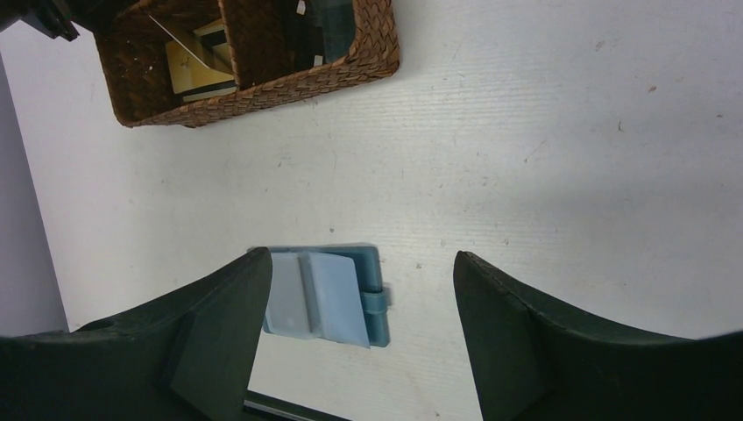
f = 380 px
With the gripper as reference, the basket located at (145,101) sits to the left.
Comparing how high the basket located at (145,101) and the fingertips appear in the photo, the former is higher.
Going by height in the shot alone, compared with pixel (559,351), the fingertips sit higher.
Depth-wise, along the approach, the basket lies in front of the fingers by 10 inches.
